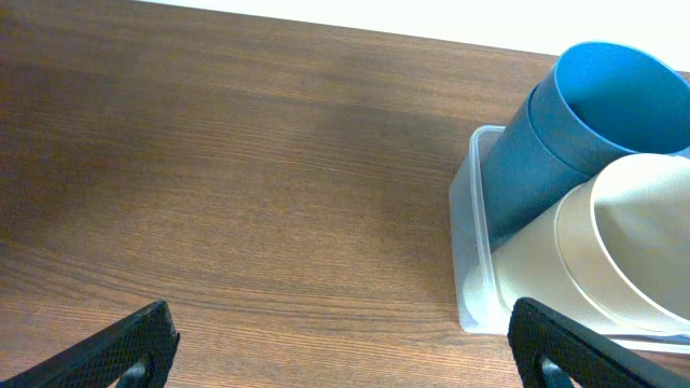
TCP centering move for the blue cup at (609, 106) - Right by 0.201 m; up by 0.017 m.
the blue cup at (609, 106) ahead of fingertips along the gripper's pointing direction - 0.196 m.
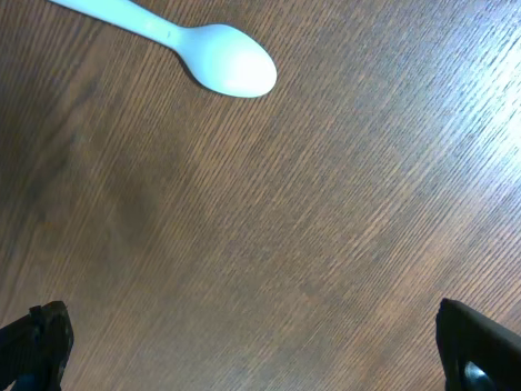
TCP centering move for the white spoon - Left by 0.009 m; up by 0.053 m.
the white spoon ahead of fingertips along the gripper's pointing direction - 0.128 m.
